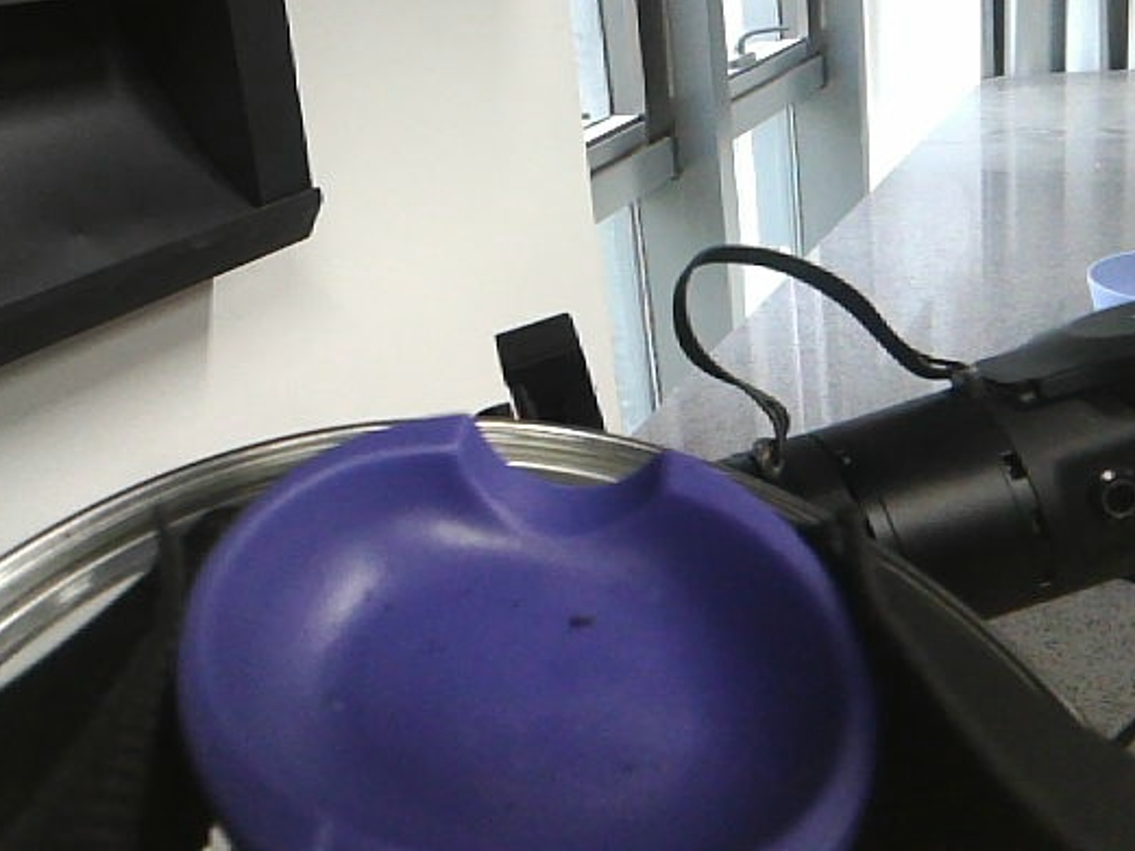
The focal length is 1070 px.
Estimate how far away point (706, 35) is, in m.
1.70
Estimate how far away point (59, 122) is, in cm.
42.3
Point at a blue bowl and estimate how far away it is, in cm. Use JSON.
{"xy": [447, 649], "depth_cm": 9.9}
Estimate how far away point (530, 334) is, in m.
0.25
